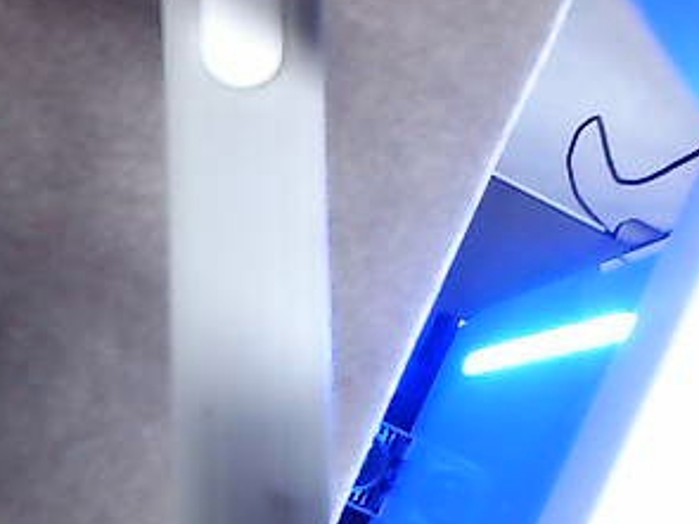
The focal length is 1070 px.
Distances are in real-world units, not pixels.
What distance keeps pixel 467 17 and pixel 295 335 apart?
0.466 ft

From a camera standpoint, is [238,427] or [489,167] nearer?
[238,427]

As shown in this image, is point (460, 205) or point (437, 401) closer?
point (460, 205)

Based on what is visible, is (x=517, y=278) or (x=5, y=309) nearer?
(x=5, y=309)

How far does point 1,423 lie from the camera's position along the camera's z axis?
206 millimetres

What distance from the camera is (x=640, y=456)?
0.233 m

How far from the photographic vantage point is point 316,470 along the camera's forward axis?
112 millimetres

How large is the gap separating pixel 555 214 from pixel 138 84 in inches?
30.76

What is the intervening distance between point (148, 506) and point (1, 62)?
9.3 cm

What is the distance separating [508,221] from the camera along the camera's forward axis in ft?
3.126

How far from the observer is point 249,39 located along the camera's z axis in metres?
0.114

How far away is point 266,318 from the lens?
112mm

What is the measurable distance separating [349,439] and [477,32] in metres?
0.090

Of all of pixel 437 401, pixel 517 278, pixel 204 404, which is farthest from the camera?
pixel 517 278

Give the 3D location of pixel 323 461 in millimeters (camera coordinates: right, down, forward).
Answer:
(-3, 21, 112)

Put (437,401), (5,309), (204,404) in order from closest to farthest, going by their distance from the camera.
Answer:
(204,404) → (5,309) → (437,401)

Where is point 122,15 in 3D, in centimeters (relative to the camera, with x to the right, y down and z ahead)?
(-4.6, -4.9, 22.0)

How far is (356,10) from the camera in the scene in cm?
23.2

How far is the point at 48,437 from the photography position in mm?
208

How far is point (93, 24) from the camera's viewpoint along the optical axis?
0.717 feet

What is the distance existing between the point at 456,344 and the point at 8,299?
713 mm

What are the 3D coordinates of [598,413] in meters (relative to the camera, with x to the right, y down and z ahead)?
(0.055, 0.034, 0.243)

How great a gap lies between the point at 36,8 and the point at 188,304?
0.126 m
